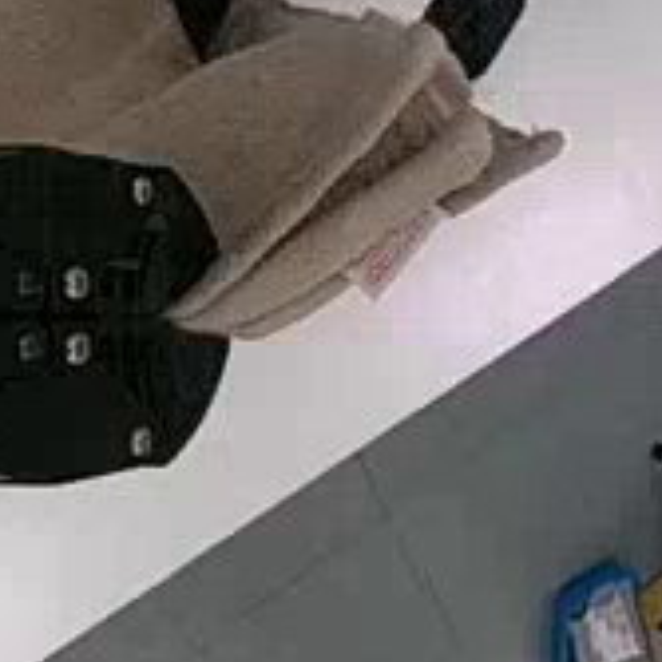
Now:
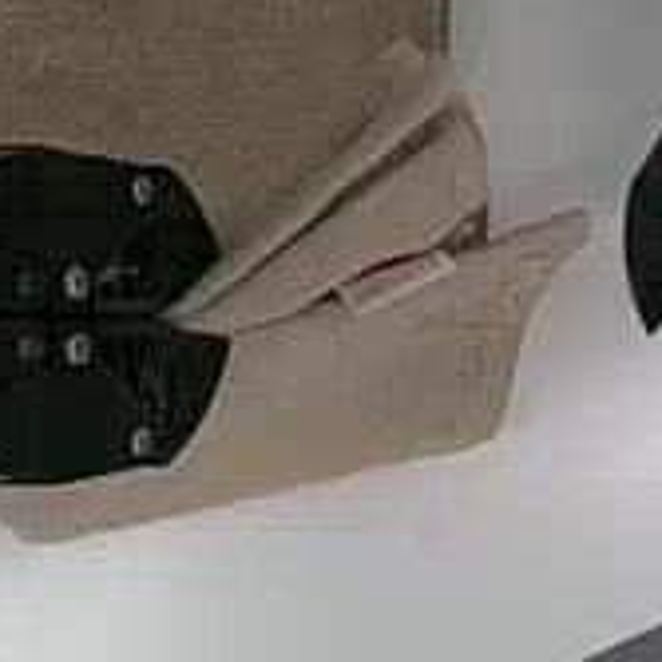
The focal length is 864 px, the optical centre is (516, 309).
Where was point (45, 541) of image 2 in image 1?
out of view
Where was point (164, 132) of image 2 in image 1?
out of view
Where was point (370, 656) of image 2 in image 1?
[223, 440]
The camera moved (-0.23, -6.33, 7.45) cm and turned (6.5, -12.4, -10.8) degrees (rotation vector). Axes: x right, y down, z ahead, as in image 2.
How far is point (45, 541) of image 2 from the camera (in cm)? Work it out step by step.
Match in image 1: out of view, so can't triangulate
Depth ≈ 33.3 cm
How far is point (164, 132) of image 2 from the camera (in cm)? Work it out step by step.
Match in image 1: out of view, so can't triangulate
Depth ≈ 29.7 cm
